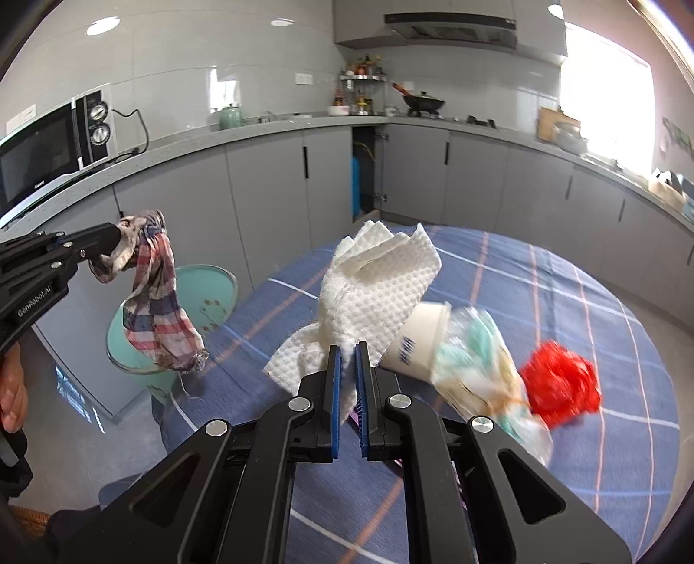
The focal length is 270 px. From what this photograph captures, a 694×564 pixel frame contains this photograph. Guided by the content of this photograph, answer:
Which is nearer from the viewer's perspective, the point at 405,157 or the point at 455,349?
the point at 455,349

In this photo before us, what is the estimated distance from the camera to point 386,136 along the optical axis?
5.250 feet

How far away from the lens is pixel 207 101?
1044 mm

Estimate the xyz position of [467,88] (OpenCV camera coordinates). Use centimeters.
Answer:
(97.1, -152.6, 150.0)

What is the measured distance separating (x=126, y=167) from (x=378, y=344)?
0.75 m

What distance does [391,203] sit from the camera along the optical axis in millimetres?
1865

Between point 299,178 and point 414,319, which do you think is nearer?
point 414,319

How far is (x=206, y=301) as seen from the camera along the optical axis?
1.410 feet

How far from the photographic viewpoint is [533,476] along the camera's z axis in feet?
0.13

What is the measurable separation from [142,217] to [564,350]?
35.3 cm

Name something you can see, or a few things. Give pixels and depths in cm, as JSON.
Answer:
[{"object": "red plastic wad", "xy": [562, 382], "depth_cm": 14.3}, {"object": "blurred wrapper", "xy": [486, 373], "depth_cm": 16.7}, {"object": "blue checked tablecloth", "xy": [521, 277], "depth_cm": 32.8}, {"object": "plaid rag", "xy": [152, 303], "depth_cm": 16.4}, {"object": "tipped paper cup", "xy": [419, 343], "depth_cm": 18.2}, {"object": "raised white paper towel", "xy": [373, 294], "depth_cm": 13.1}]

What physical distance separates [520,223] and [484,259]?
1.43 metres

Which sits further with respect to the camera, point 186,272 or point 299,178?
point 299,178

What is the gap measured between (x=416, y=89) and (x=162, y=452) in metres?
2.71

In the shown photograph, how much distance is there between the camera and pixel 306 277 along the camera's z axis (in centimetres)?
32.8

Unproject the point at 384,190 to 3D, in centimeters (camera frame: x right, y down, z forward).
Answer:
(29.6, -67.9, 183.9)

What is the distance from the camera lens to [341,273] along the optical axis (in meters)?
0.13

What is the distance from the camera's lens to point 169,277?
6.40 inches
